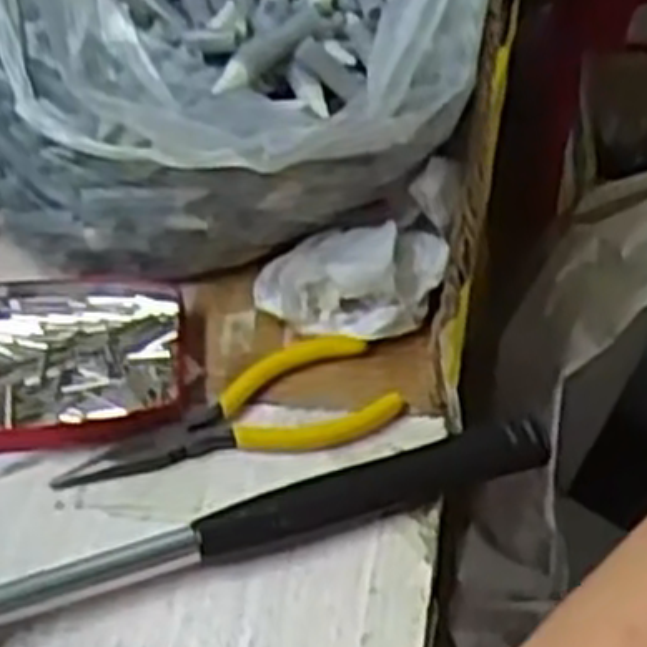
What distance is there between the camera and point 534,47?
139.6 centimetres

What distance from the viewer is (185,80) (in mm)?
445

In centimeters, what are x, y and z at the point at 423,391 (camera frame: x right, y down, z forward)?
(3.9, 2.7, 47.5)

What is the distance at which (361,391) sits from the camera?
481mm

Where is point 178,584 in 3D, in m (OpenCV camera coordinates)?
(-0.048, 0.087, 0.409)

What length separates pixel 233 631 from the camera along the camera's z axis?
398mm

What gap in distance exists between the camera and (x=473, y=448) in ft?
1.449

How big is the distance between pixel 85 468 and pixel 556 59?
3.585 feet

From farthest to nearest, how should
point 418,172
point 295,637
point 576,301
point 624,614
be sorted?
point 576,301
point 418,172
point 295,637
point 624,614

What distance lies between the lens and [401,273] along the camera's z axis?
1.634 ft

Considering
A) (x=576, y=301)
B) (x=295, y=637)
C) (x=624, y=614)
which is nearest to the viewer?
(x=624, y=614)

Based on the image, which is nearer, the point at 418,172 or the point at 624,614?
the point at 624,614

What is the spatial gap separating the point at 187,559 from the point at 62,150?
0.552ft

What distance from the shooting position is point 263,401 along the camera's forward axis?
476mm

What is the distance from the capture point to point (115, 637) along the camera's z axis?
1.305ft

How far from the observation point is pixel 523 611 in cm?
69.8

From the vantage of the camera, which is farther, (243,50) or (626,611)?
(243,50)

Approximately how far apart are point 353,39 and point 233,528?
0.188 metres

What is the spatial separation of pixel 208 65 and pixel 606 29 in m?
1.064

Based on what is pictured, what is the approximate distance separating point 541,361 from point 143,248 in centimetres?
26.1

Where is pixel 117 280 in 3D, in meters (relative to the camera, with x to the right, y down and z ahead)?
(-0.084, -0.017, 0.513)

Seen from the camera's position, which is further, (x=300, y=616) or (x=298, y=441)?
(x=298, y=441)

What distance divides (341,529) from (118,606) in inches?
3.10
